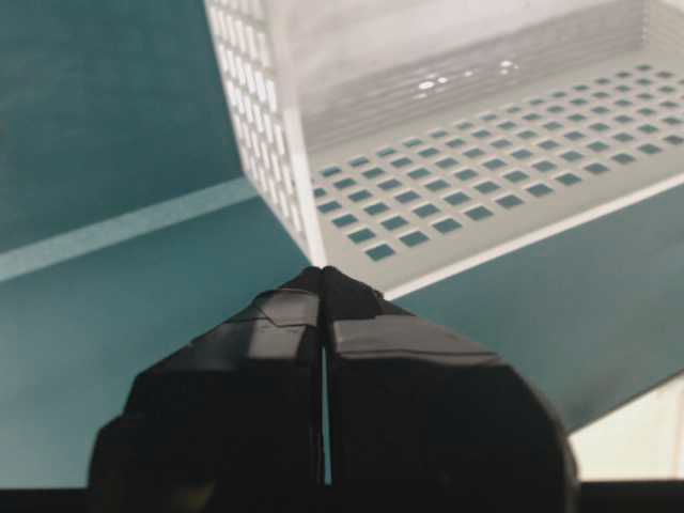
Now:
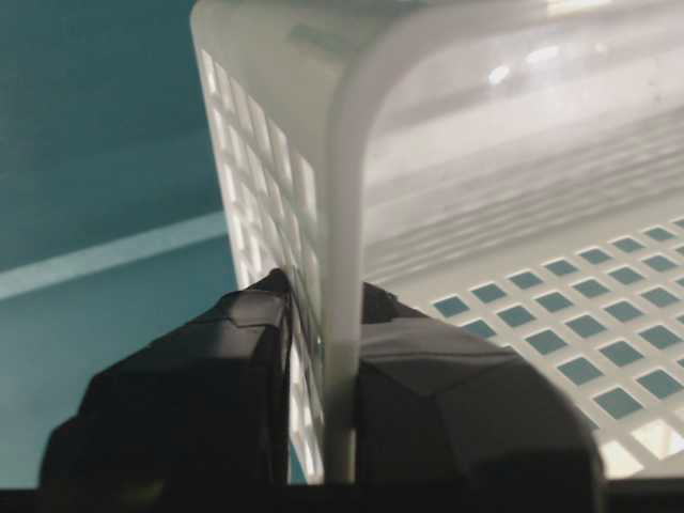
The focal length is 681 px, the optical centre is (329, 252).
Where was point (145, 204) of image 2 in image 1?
[225, 159]
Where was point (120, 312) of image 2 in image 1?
[199, 266]
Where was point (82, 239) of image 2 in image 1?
[167, 194]
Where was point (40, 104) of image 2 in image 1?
[131, 60]
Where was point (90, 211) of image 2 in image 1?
[174, 165]
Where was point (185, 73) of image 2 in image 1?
hidden
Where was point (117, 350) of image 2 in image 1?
[195, 303]
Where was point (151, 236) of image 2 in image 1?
[229, 191]
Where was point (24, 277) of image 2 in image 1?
[112, 230]
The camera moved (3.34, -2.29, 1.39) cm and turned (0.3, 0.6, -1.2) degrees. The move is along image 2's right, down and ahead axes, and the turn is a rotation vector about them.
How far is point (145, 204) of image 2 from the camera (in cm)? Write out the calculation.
Same point in image 1: (225, 159)
Lens distortion: small
Corrected for the turn = (225, 159) rotated by (-0.3, -0.6, 1.2) degrees = (220, 160)
Disparity in x = 220 - 145 = 75 px
Pixels from centre = 220 - 329 = -109 px
Depth = (focal length · move right - pixels from centre · move ahead) / disparity = (681 · 3.34 - (-109) · 1.39) / 75 = (2274.54 - (-151.51)) / 75 = 2426.05 / 75 = 32.3 cm
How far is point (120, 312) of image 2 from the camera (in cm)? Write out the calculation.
Same point in image 1: (199, 266)
Lens distortion: small
Corrected for the turn = (199, 266) rotated by (-0.3, -0.6, 1.2) degrees = (191, 267)
Disparity in x = 191 - 120 = 71 px
Pixels from centre = 191 - 329 = -138 px
Depth = (focal length · move right - pixels from centre · move ahead) / disparity = (681 · 3.34 - (-138) · 1.39) / 71 = (2274.54 - (-191.82)) / 71 = 2466.36 / 71 = 34.7 cm
